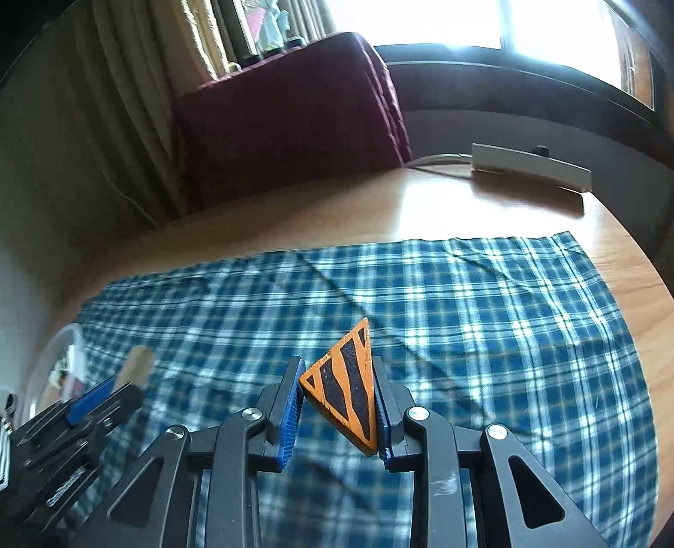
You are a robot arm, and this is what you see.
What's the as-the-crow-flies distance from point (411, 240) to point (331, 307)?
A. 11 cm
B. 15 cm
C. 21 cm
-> A.
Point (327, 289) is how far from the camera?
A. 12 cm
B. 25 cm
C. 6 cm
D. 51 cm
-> B.
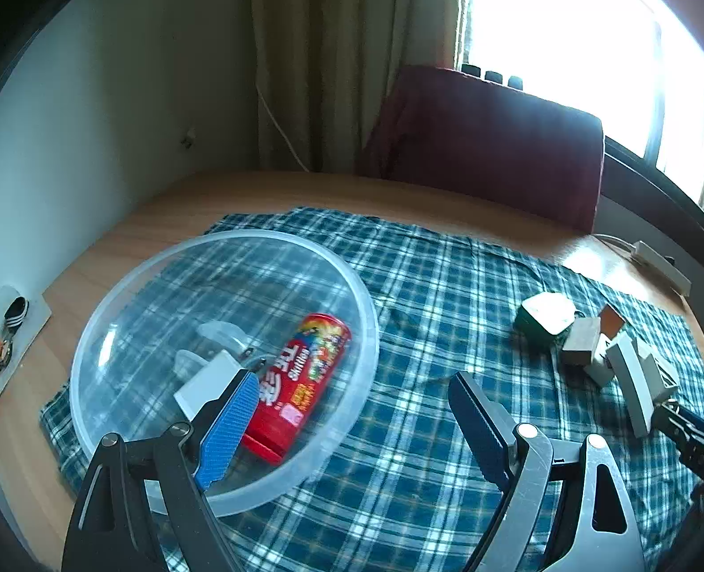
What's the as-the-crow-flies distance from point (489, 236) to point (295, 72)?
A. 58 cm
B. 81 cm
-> A.
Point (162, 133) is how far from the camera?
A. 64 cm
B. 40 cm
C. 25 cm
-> B.
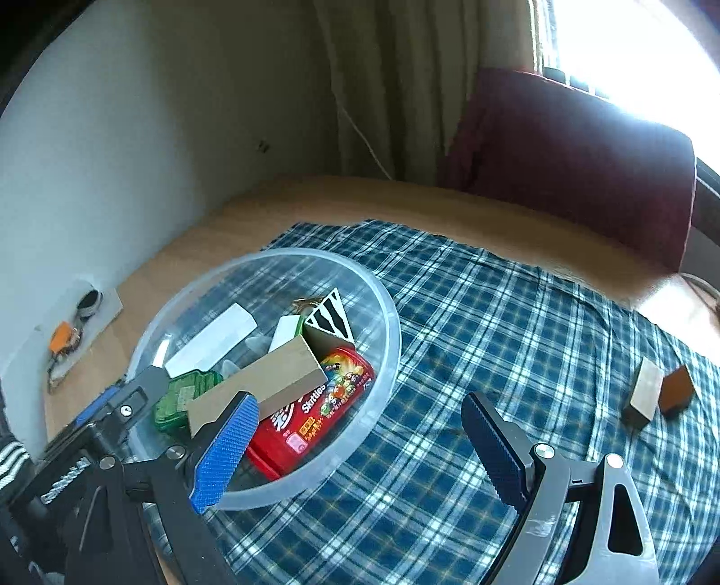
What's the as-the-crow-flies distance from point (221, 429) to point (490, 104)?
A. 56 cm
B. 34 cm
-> A.
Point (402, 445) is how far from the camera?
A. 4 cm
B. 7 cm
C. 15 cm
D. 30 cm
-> C.
